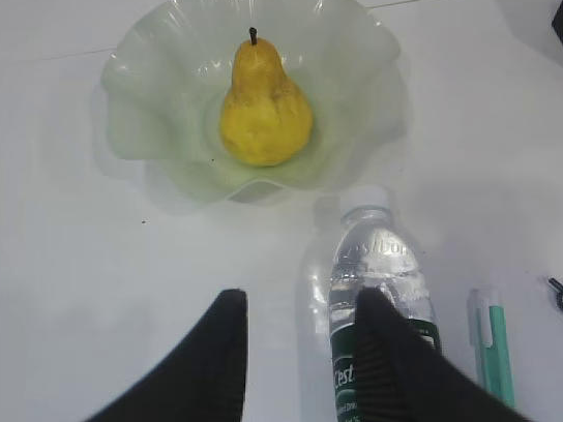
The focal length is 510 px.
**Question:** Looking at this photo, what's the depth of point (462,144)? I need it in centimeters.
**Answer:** 39

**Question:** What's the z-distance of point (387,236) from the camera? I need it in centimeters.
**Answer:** 31

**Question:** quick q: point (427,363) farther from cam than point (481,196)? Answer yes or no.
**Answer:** No

